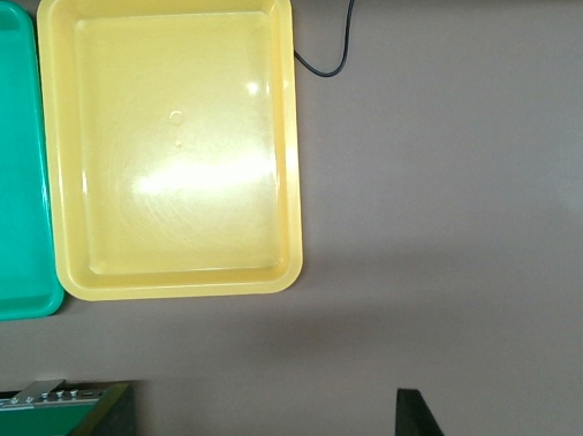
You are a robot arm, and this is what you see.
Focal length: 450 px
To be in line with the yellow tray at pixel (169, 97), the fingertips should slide 0.13 metres to the left.
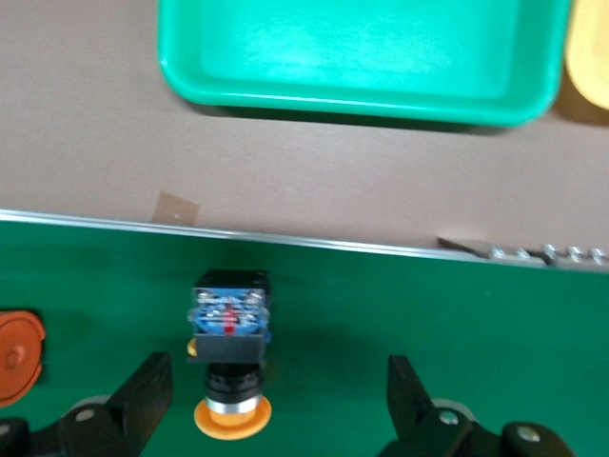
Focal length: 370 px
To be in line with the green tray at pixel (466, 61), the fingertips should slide 0.12 metres to the right.
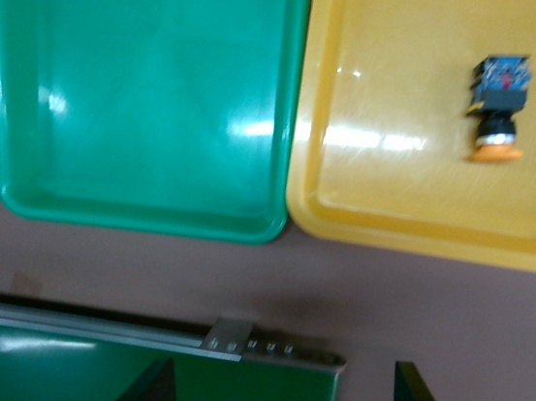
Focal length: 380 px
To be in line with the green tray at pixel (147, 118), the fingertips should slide 0.13 metres to the left.
